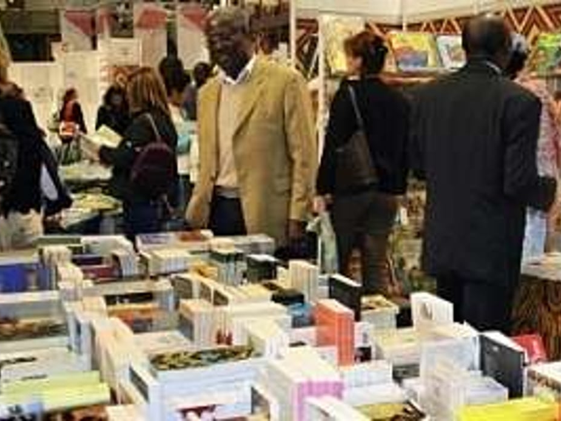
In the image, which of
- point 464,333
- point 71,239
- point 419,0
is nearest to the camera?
point 464,333

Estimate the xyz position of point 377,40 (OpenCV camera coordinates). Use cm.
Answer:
(47, -82, 436)

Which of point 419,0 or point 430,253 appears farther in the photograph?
point 419,0

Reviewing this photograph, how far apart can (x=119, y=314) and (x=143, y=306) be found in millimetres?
107

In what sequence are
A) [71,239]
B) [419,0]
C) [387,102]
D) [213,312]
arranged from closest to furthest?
[213,312] < [71,239] < [387,102] < [419,0]

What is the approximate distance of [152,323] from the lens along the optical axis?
2216 mm

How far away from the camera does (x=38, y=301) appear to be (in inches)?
93.6

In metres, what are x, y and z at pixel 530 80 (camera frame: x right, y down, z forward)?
(1.08, -0.56, 3.88)

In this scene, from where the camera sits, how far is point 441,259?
3.29 m

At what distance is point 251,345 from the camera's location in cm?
176

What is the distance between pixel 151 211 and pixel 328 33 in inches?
58.4

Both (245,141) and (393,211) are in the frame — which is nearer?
(245,141)

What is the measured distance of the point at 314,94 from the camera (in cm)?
544

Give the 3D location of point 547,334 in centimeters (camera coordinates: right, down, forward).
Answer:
(95, 44, 320)

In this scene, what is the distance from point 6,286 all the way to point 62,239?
0.63 metres

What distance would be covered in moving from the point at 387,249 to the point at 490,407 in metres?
3.37

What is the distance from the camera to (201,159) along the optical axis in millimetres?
3956

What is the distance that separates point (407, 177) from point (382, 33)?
5.55 ft

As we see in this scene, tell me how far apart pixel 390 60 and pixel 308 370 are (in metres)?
4.17

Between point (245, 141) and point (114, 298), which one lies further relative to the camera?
point (245, 141)

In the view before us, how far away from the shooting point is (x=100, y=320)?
2.00 m

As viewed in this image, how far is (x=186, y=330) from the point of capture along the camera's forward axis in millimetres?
2096

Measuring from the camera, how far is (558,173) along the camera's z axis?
3.40m
